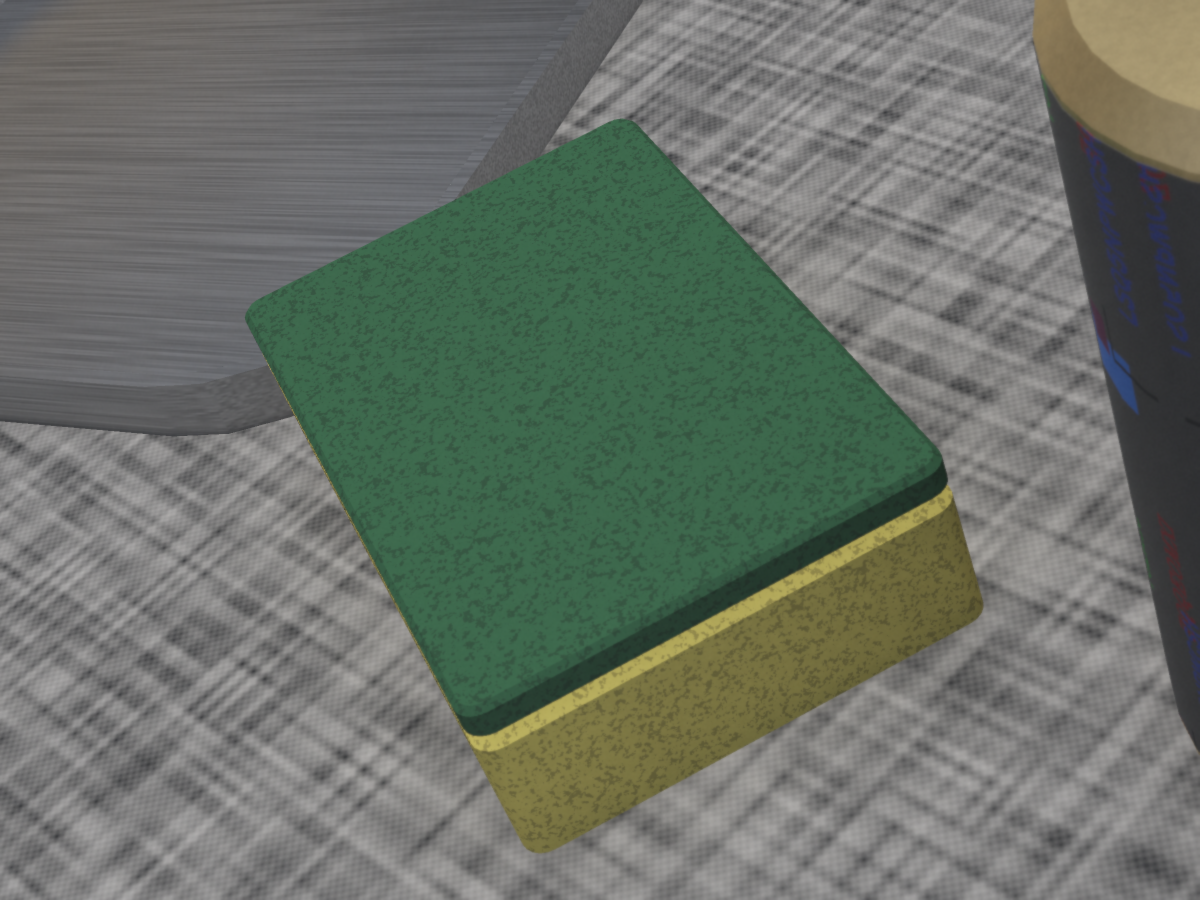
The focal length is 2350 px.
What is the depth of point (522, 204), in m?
0.384
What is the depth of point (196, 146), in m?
0.490
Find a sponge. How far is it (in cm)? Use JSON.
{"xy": [614, 477], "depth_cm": 32.7}
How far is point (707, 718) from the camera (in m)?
0.318
